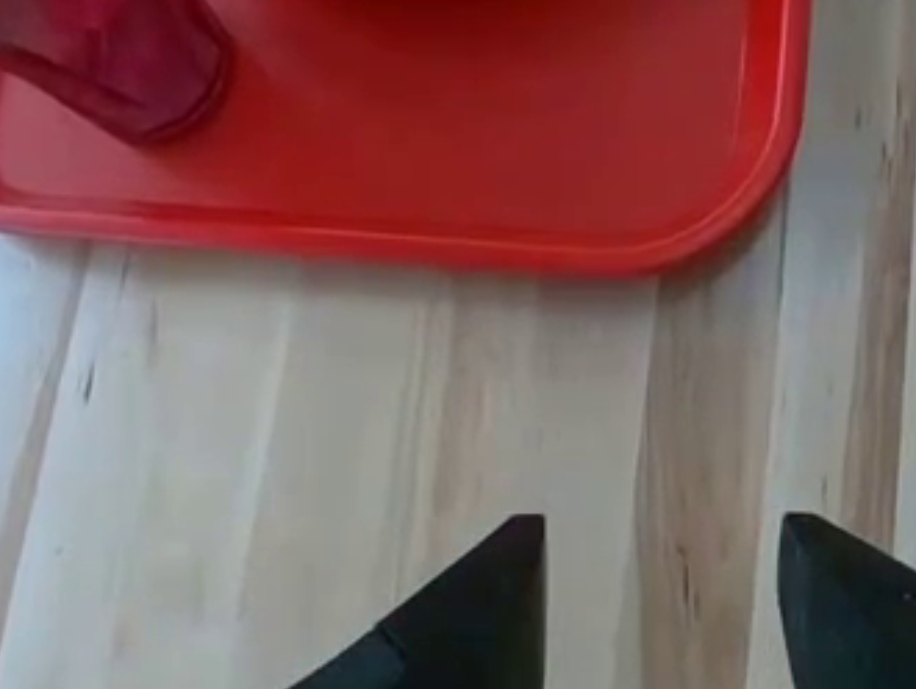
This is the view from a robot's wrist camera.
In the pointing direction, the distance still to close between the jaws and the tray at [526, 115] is 10 in.
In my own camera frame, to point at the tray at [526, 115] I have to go up.
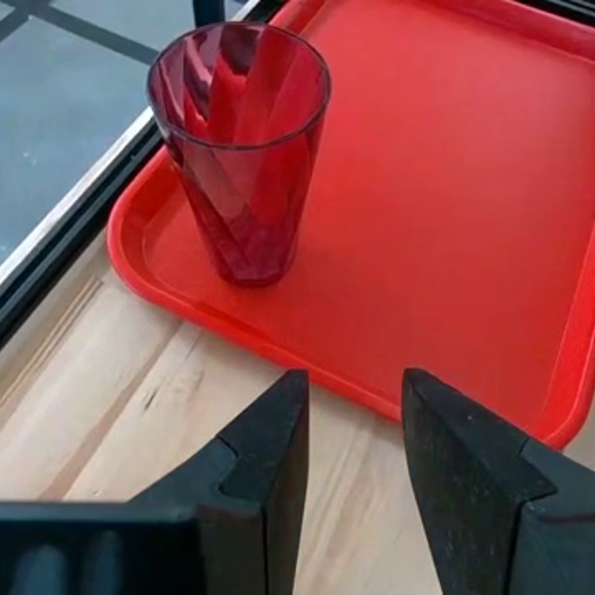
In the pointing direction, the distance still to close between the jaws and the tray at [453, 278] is 11 in.
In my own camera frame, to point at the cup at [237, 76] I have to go up.
